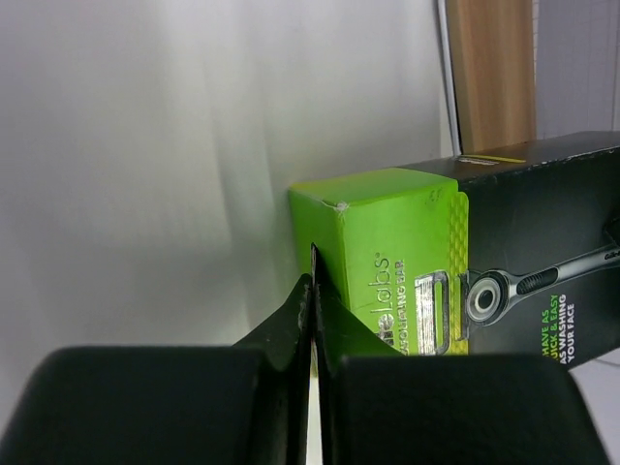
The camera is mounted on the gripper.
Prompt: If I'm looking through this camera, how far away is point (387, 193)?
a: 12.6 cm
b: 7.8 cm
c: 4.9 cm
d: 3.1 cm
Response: a

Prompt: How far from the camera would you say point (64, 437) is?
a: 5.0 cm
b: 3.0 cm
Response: b

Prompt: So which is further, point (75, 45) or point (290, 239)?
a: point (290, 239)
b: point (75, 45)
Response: a

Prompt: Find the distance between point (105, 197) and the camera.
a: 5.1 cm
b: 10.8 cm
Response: b

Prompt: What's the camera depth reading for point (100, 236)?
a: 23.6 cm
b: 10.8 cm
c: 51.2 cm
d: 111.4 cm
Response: b

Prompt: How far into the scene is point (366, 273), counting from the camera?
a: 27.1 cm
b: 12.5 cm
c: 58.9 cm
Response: b

